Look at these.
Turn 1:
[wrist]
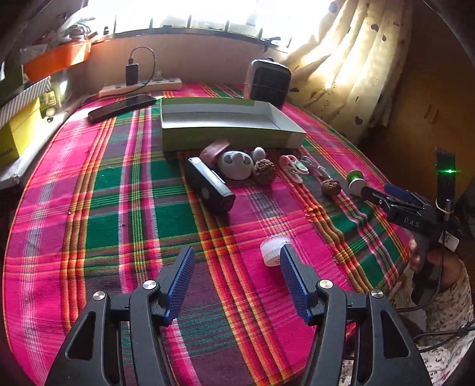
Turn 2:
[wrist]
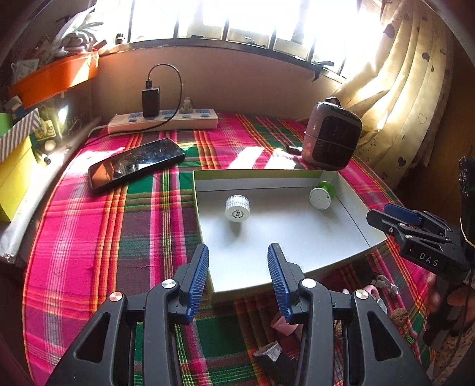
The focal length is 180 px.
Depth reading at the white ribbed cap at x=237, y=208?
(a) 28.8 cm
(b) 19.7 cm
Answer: (b) 19.7 cm
